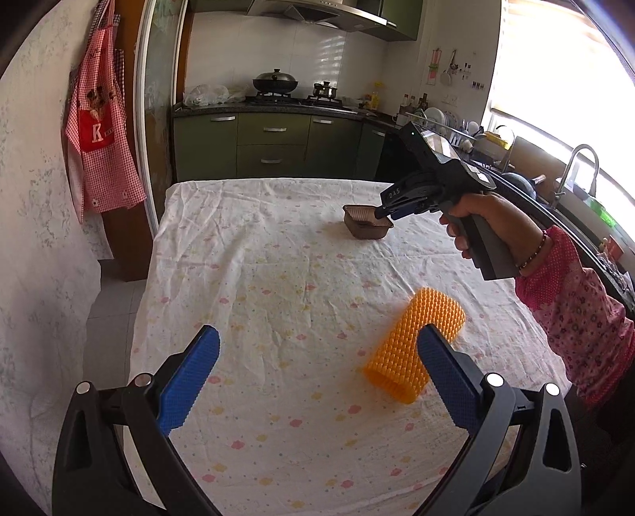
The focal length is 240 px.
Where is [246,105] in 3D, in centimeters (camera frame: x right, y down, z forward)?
(-42.0, -95.5, 123.6)

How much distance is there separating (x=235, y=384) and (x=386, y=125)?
1559 millimetres

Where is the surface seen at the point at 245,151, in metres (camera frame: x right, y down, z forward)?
(-0.437, -0.693, 1.381)

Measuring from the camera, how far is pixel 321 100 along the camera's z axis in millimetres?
1535

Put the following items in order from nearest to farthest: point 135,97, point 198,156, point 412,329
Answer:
point 412,329
point 135,97
point 198,156

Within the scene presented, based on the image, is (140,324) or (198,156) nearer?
(140,324)

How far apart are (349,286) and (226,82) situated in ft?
6.313

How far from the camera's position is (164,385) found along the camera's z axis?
2.48 inches

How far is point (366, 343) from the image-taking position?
229 mm

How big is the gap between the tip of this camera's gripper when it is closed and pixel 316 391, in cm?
9.2

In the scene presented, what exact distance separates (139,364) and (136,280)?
3.909 ft

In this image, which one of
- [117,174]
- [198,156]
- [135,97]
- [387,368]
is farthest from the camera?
[198,156]

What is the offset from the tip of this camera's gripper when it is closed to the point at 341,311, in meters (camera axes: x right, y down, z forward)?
(0.029, 0.019, 0.127)

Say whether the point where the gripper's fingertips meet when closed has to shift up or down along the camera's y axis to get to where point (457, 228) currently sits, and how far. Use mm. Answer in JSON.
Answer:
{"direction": "up", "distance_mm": 71}

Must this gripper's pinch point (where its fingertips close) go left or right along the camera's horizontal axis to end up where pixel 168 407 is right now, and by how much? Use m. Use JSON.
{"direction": "left", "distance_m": 0.048}

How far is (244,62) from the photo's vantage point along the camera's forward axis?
1343 millimetres

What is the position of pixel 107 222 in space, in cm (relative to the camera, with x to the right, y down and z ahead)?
(-91.7, -17.4, 77.9)

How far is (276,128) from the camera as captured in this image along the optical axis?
4.437 feet

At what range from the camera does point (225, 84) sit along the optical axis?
55.47 inches

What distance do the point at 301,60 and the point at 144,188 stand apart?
162.0cm

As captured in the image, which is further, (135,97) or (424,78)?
(424,78)

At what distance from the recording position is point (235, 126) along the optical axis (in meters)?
1.251

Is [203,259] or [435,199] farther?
[203,259]

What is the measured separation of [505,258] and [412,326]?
12.1 cm

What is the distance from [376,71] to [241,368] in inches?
97.19

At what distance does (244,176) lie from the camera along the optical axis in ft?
4.898

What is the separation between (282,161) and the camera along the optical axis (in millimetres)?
1517
